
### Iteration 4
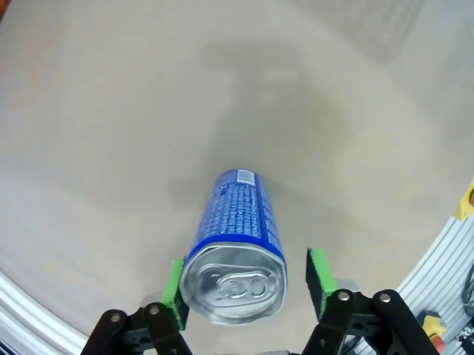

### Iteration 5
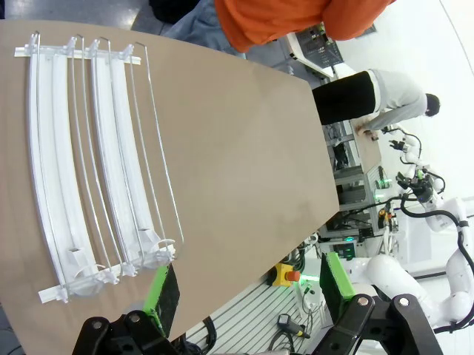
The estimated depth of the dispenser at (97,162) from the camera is fifteen inches.
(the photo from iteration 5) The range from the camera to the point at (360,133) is ninety-one inches.
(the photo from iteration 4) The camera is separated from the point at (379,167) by nine inches.
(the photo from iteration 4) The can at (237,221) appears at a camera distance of five inches.
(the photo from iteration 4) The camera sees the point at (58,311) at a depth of twelve inches.
